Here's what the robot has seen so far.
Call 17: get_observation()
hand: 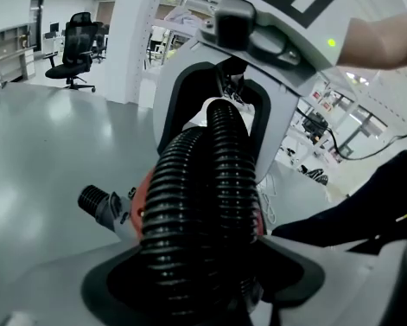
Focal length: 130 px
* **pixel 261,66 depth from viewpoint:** 0.102 meters
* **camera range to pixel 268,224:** 0.771 meters
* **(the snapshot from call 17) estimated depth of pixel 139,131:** 0.884 meters
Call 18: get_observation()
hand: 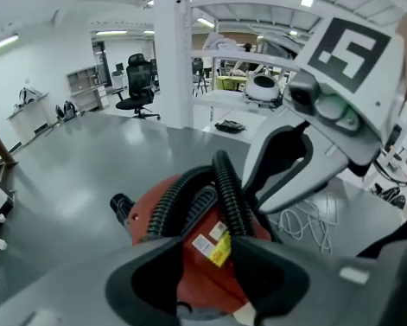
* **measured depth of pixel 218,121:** 1.746 meters
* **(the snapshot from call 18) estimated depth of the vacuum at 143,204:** 0.221 meters
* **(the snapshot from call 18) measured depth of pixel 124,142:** 1.208 meters
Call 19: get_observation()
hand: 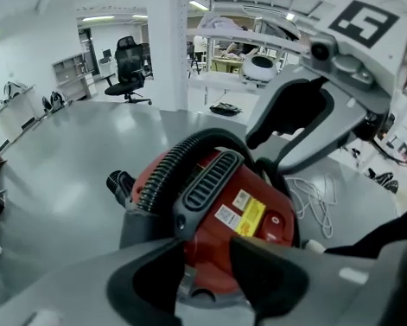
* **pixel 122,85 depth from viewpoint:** 1.678 meters
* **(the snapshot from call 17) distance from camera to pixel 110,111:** 0.921 meters
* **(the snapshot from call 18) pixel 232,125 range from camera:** 1.578 meters
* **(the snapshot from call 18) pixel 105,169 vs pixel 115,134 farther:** pixel 115,134
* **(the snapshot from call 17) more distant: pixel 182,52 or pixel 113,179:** pixel 113,179
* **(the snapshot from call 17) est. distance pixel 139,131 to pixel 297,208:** 1.471 meters
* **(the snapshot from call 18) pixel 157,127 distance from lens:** 1.410 meters
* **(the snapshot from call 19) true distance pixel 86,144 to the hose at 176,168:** 1.299 meters
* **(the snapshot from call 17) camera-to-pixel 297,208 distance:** 0.984 meters
